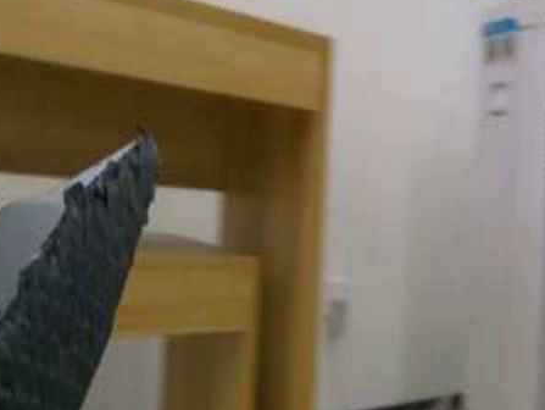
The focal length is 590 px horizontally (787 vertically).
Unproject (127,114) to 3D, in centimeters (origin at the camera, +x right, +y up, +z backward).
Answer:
(-29.1, 13.9, -125.2)

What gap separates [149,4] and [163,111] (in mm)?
385

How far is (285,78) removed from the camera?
0.947 meters

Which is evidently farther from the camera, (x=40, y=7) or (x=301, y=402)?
(x=301, y=402)

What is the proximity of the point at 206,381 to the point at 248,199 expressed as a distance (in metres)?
0.256

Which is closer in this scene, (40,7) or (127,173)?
(127,173)

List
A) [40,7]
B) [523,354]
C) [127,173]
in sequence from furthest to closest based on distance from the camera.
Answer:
1. [523,354]
2. [40,7]
3. [127,173]

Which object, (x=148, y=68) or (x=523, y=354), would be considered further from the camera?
(x=523, y=354)

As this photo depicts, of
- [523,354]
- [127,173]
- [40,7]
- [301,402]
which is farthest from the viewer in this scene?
[523,354]

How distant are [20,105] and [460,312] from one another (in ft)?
5.209

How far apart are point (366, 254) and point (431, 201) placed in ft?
1.021

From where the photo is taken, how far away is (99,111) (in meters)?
1.231

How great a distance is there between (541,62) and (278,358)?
88.4 cm

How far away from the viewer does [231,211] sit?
1181 mm

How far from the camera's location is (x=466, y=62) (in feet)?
6.854

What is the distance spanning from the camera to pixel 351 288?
1.889m

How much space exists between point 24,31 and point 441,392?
69.66 inches

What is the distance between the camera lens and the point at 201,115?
1.223 meters

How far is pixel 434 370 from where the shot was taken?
2120mm

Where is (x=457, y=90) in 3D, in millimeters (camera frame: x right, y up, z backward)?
(670, 308, -2082)

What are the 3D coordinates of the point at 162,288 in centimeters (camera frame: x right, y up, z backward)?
(-16.3, -9.4, -93.8)

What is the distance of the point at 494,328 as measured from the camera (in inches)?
61.81

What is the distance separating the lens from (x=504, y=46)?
1.538m
